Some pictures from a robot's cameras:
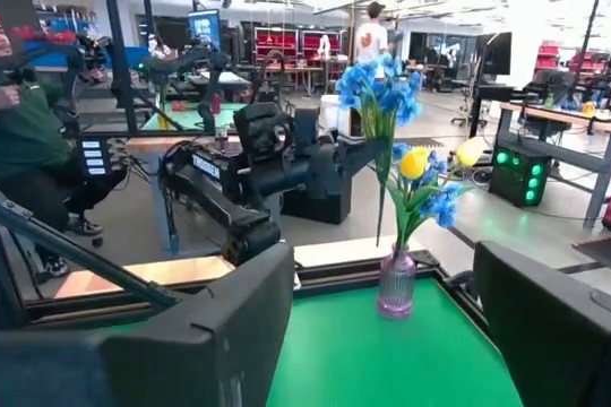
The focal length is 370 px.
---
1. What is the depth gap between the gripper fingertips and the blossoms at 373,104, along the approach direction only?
408 millimeters
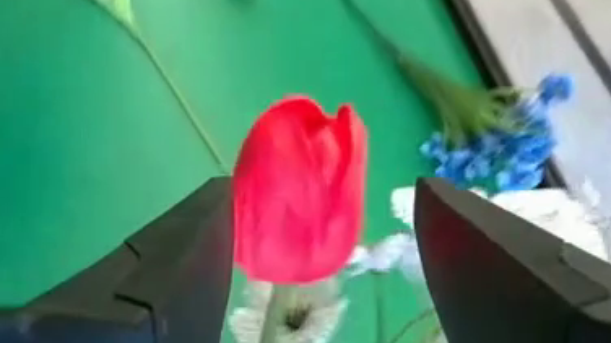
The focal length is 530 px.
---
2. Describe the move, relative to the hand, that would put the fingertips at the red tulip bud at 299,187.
4 millimeters to the left, then 2 millimeters up, then 4 millimeters forward
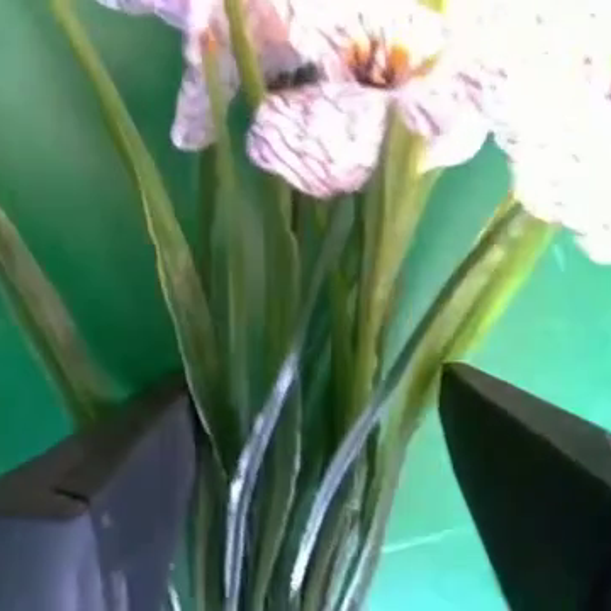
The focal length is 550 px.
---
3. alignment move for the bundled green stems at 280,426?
7 millimeters to the left, then 1 millimeter down
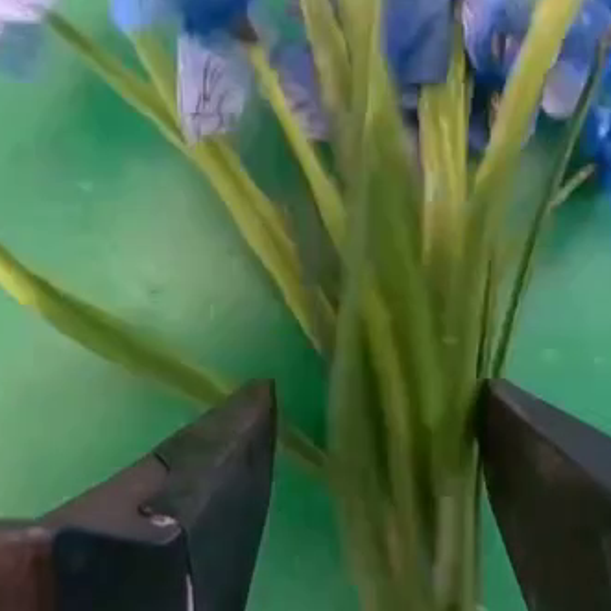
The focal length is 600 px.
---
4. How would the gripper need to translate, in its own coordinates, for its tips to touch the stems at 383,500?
4 millimeters to the right, then 15 millimeters down, then 8 millimeters back
